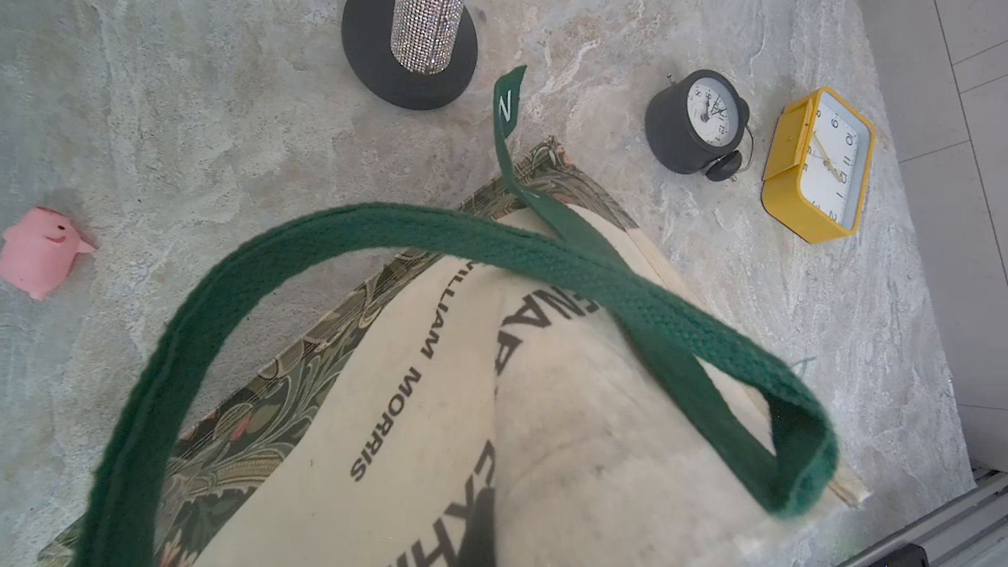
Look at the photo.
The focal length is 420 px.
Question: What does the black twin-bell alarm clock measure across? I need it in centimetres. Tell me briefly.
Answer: Approximately 9.5 cm.

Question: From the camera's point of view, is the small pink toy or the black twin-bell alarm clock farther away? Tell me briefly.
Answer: Farther: the black twin-bell alarm clock

